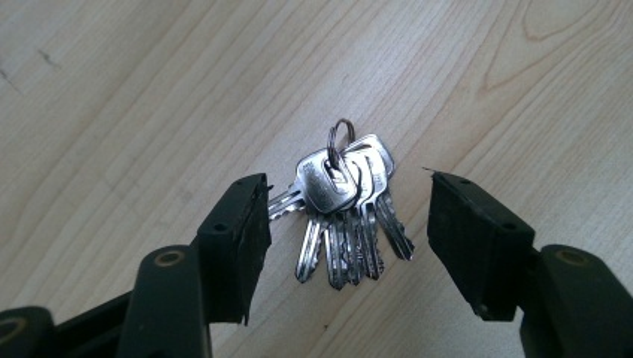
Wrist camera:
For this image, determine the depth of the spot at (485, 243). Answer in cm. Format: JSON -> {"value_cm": 7.2}
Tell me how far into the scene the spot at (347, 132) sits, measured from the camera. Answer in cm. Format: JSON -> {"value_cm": 13.7}
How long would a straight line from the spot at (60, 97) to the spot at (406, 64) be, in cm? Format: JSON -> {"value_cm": 16.2}
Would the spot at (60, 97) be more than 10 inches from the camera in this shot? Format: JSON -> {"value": false}
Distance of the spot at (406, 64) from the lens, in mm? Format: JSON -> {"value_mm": 137}
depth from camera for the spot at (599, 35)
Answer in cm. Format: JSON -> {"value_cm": 13.0}
